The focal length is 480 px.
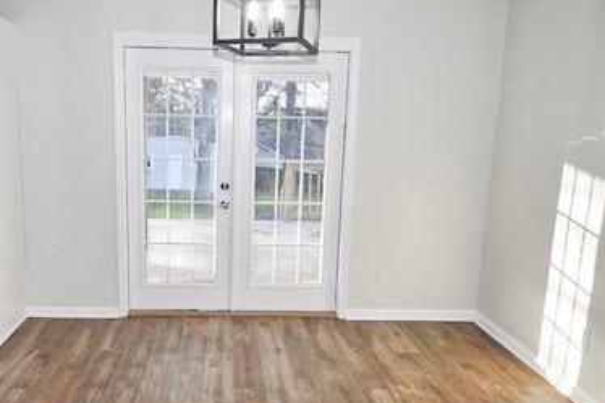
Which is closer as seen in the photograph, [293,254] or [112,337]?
[112,337]

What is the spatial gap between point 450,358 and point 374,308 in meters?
0.73

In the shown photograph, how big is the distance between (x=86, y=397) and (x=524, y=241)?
3.05 meters

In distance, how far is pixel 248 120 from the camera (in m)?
3.64

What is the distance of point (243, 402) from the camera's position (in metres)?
2.70

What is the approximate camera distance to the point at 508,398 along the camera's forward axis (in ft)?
9.95

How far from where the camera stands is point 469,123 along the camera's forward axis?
3.91 meters

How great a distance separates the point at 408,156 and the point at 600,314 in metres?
1.60

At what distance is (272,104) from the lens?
368 centimetres

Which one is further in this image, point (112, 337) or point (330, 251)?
point (330, 251)

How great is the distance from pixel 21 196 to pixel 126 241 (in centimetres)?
87

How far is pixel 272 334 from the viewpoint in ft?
11.9

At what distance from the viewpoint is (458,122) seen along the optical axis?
12.8ft

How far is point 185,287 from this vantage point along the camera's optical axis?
380cm

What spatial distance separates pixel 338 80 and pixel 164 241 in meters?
1.87

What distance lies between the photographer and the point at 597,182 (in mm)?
2946

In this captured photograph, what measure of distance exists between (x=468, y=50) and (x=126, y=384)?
3.37 m

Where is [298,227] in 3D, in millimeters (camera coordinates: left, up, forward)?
(56, -211, 3902)

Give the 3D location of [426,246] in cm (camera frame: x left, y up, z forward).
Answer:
(-96, -36, 401)

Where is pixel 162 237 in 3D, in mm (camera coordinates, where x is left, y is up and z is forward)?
(1143, -289, 3720)
